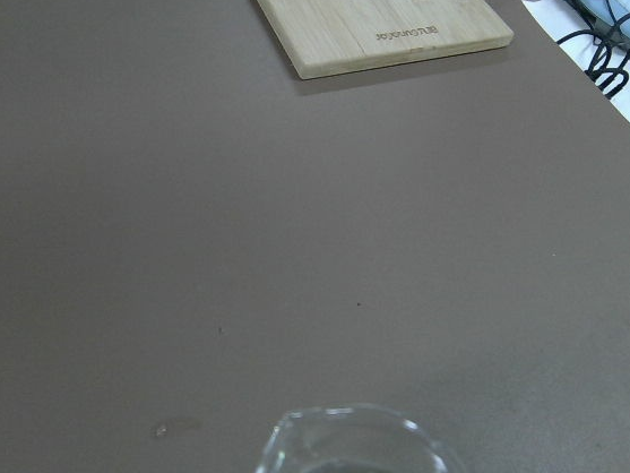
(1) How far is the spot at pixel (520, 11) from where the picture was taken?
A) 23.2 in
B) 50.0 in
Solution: A)
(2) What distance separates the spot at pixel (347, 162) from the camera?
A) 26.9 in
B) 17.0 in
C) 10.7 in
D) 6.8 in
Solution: B)
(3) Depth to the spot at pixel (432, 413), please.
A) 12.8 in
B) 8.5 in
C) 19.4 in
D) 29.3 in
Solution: A)
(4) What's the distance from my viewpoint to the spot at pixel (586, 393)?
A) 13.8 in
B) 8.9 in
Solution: A)
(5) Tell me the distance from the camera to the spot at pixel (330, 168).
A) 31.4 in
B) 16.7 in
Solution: B)
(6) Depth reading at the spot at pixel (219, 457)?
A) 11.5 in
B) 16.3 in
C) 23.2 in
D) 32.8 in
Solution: A)
